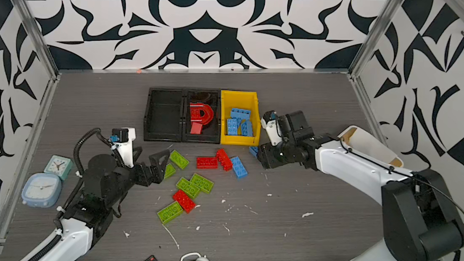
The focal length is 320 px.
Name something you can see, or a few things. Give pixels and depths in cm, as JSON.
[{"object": "red lego flat", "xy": [203, 162], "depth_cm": 97.9}, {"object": "red lego", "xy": [188, 204], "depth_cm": 88.8}, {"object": "blue square alarm clock", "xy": [39, 190], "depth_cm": 89.8}, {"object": "small green alarm clock", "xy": [61, 166], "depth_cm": 95.7}]
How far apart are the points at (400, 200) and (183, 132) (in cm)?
63.2
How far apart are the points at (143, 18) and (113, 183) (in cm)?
65.1
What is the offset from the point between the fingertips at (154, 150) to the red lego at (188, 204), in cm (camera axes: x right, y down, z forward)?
8.9, 16.0, 5.5
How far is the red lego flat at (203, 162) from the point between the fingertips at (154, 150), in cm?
20.7
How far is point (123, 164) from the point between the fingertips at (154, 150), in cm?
10.9
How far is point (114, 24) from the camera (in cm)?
112.2
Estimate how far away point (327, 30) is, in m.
1.156
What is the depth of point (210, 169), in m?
0.981
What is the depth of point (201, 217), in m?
0.878
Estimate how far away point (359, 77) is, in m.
1.297
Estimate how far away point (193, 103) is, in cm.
111.2
